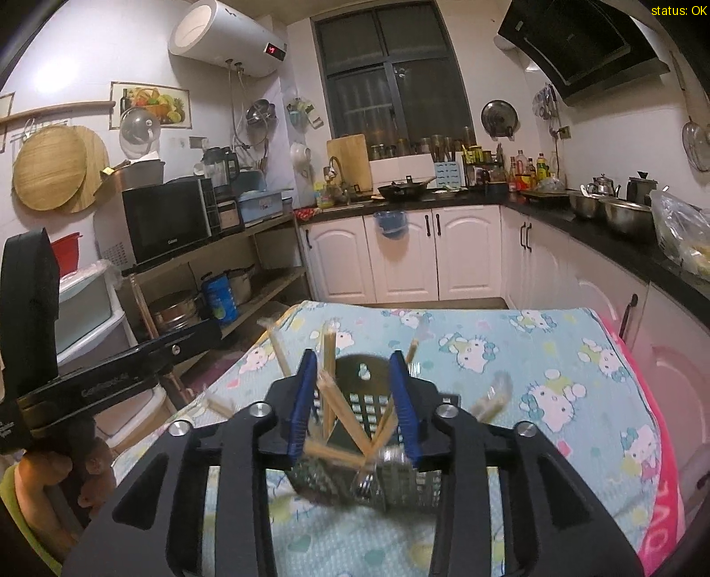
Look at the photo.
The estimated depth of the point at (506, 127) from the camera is 150.9 centimetres.
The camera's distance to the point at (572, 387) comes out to 29.5 centimetres.
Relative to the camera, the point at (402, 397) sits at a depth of 9.0 centimetres.
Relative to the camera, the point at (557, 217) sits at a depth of 64.7 centimetres.
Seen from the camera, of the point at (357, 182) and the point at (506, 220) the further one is the point at (357, 182).
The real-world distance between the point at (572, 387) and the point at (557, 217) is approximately 59.7 centimetres.
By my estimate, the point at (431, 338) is 51.1 centimetres from the camera.
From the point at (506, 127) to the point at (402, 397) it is 219.7 centimetres.
